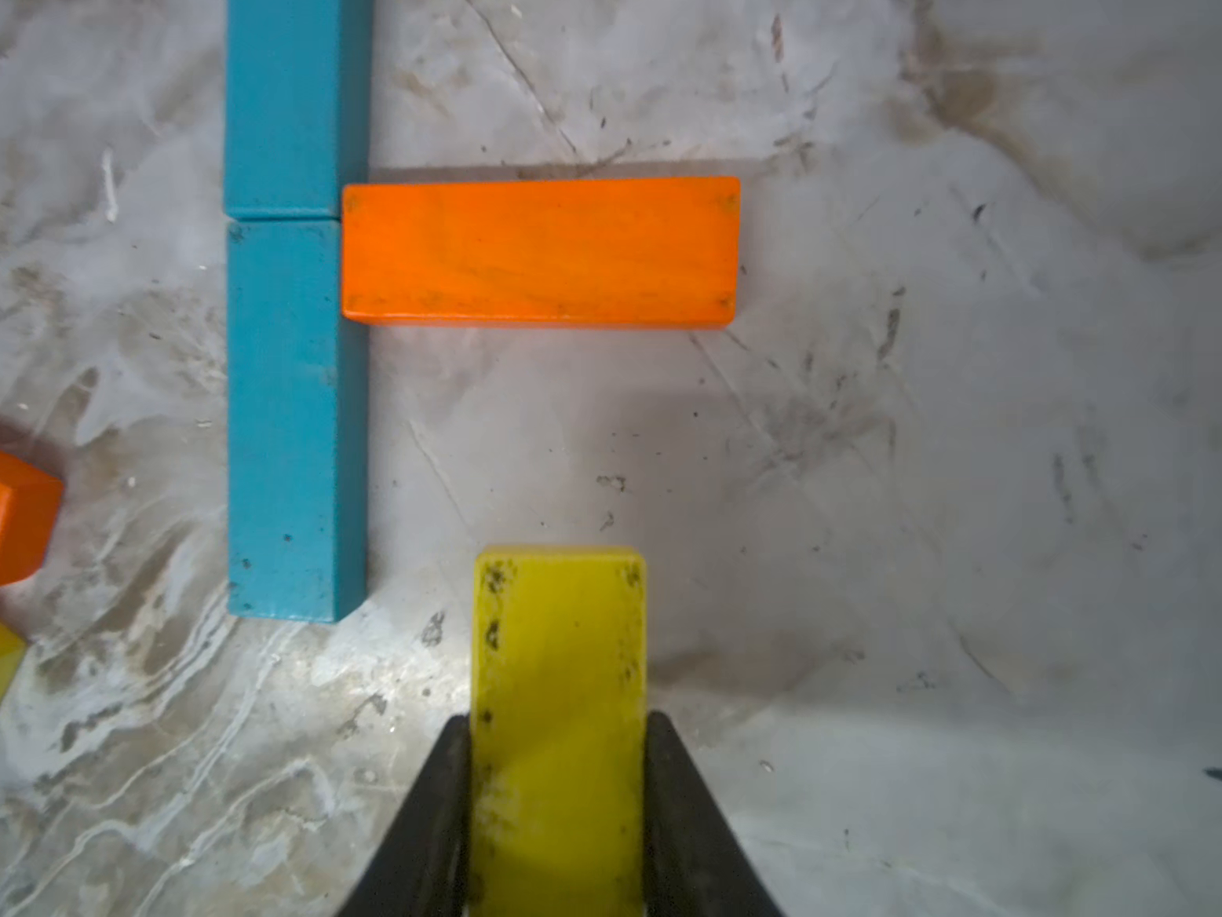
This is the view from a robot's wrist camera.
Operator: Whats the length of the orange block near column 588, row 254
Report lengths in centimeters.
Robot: Probably 8.8cm.
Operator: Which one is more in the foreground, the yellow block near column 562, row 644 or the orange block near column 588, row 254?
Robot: The closer one is the yellow block.
